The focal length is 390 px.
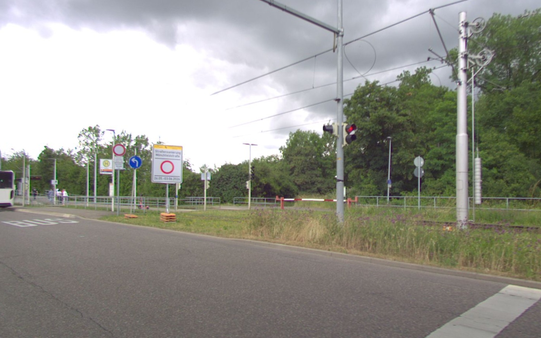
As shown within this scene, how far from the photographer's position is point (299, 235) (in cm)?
1010

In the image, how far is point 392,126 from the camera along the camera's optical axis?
3076 centimetres

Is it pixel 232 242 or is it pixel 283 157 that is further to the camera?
pixel 283 157

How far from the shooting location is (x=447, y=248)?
7210 millimetres

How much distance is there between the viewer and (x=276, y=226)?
1146cm

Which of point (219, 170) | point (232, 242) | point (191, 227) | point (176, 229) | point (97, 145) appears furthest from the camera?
point (97, 145)

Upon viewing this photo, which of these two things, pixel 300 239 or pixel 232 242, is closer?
pixel 300 239

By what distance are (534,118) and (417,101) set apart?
9.82 m

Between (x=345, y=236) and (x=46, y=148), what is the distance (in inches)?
3361

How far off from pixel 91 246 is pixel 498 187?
970 inches

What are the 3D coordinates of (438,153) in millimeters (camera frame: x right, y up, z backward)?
(13371, 1210, -29909)

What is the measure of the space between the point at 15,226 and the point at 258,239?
12113mm

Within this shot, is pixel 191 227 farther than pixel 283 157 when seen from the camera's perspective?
No

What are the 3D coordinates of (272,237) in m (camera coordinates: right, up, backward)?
(0.07, -1.81, -10.53)

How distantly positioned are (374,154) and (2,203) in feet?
94.0

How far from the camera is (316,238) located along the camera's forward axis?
32.3ft

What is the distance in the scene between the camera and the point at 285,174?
54719 mm

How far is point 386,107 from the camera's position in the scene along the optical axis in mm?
33602

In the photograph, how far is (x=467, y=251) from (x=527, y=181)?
20.1 metres

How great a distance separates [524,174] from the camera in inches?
1000

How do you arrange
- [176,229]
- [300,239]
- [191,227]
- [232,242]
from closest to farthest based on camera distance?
[300,239] < [232,242] < [176,229] < [191,227]

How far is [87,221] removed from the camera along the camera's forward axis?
1839 cm

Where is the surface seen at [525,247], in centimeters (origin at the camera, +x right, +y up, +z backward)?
(473, -140, -679)
